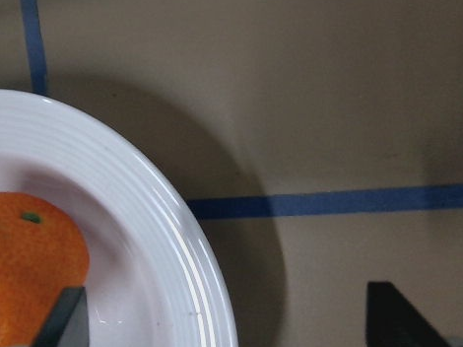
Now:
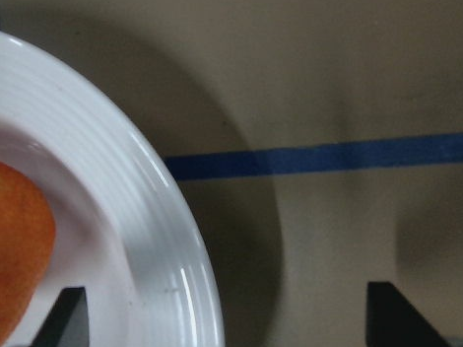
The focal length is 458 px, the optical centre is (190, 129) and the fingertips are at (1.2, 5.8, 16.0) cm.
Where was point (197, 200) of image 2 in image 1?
[214, 235]
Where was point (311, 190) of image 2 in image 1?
[309, 230]
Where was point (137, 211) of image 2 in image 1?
[165, 246]
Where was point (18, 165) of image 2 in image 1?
[61, 204]
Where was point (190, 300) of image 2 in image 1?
[210, 322]
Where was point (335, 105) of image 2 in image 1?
[328, 161]
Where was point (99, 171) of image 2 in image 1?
[133, 211]
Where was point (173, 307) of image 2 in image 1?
[196, 328]
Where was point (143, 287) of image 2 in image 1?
[170, 310]
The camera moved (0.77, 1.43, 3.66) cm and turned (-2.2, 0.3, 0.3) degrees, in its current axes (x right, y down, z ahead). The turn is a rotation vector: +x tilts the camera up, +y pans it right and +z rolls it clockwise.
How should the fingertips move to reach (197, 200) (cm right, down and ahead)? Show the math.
Same point in image 1: (214, 235)
Lens distortion: small, but the shift is too small to rely on once the turn is undone
Depth ≈ 18.1 cm
Right of the camera = (x − centre x) × depth ÷ focal length = (197 − 190) × 18.1 ÷ 458 = 0.3 cm
Down from the camera = (y − centre y) × depth ÷ focal length = (200 − 129) × 18.1 ÷ 458 = 2.8 cm
Offset = (right, down, depth) − fingertips = (0.3, 2.8, 18.1) − (1.2, 5.8, 16.0) = (-0.9, -3.0, 2.1) cm
Between the fingers? no
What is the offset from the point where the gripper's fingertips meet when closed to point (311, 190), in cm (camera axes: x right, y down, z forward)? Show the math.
Same point in image 1: (309, 230)
Lens distortion: small
With the camera's turn undone = (309, 230) rotated by (2.2, -0.3, -0.3) degrees = (306, 211)
Parallax in y = 211 − 190 = 21 px
Pixels from centre = 211 − 129 = 82 px
Depth = (focal length × move down − pixels from centre × move ahead) ÷ parallax = (458 × 1.43 − 82 × 3.66) ÷ 21 = (654.94 − 300.12) ÷ 21 = 354.82 ÷ 21 = 16.9 cm
Right of the camera = (x − centre x) × depth ÷ focal length = (311 − 190) × 16.9 ÷ 458 = 4.5 cm
Down from the camera = (y − centre y) × depth ÷ focal length = (190 − 129) × 16.9 ÷ 458 = 2.3 cm
Offset = (right, down, depth) − fingertips = (4.5, 2.3, 16.9) − (1.2, 5.8, 16.0) = (3.3, -3.5, 0.9) cm
Between the fingers? no
